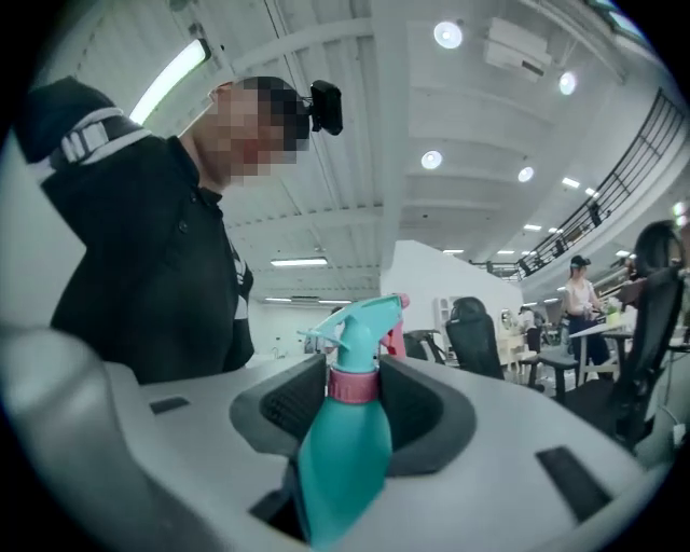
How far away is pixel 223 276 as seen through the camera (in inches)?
11.33

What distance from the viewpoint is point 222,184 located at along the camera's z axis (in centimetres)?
27.2

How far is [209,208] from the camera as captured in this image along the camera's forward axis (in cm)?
27.3

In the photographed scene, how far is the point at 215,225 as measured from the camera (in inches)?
11.22

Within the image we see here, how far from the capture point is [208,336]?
0.220 m

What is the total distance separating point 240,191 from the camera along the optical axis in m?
1.754

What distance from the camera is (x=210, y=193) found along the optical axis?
0.267 m
